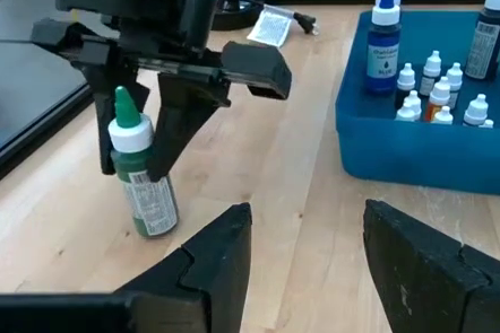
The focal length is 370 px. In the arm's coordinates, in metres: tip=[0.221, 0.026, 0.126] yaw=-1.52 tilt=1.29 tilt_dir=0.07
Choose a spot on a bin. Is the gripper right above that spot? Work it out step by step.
Bin: at (448, 155)
Going straight down, the gripper lands: below the picture
Gap right in the picture ≈ 0.123 m
Gap up in the picture ≈ 0.151 m
Picture right, in the arm's axes = (cos(yaw), sin(yaw)) = (cos(-1.52), sin(-1.52)) = (0.051, -0.999)
Picture up, in the arm's axes = (-sin(yaw), cos(yaw)) = (0.999, 0.051)
Move = gap right × picture right + gap up × picture up = 0.123 × (0.051, -0.999) + 0.151 × (0.999, 0.051) = (0.157, -0.115) m
Goal = tip + move = (0.221, 0.026) + (0.157, -0.115) = (0.378, -0.089) m
Length of the move = √(0.157² + (-0.115)²) = 0.195 m
Lined up (within 0.02 m)? 0.195 ≥ 0.02, so no
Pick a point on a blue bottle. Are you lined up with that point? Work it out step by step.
Blue bottle: at (386, 44)
Going straight down, the gripper lands: below the picture
Gap right in the picture ≈ 0.110 m
Gap up in the picture ≈ 0.308 m
Picture right, in the arm's axes = (cos(yaw), sin(yaw)) = (cos(-1.52), sin(-1.52)) = (0.051, -0.999)
Picture up, in the arm's axes = (-sin(yaw), cos(yaw)) = (0.999, 0.051)
Move = gap right × picture right + gap up × picture up = 0.110 × (0.051, -0.999) + 0.308 × (0.999, 0.051) = (0.313, -0.094) m
Goal = tip + move = (0.221, 0.026) + (0.313, -0.094) = (0.534, -0.068) m
Length of the move = √(0.313² + (-0.094)²) = 0.327 m
Lined up (within 0.02 m)? 0.327 ≥ 0.02, so no
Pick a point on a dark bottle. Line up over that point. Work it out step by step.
Dark bottle: at (492, 33)
Going straight down, the gripper lands: below the picture
Gap right in the picture ≈ 0.237 m
Gap up in the picture ≈ 0.334 m
Picture right, in the arm's axes = (cos(yaw), sin(yaw)) = (cos(-1.52), sin(-1.52)) = (0.051, -0.999)
Picture up, in the arm's axes = (-sin(yaw), cos(yaw)) = (0.999, 0.051)
Move = gap right × picture right + gap up × picture up = 0.237 × (0.051, -0.999) + 0.334 × (0.999, 0.051) = (0.346, -0.220) m
Goal = tip + move = (0.221, 0.026) + (0.346, -0.220) = (0.567, -0.194) m
Length of the move = √(0.346² + (-0.220)²) = 0.410 m
Lined up before moving (within 0.02 m)? 0.410 ≥ 0.02, so no
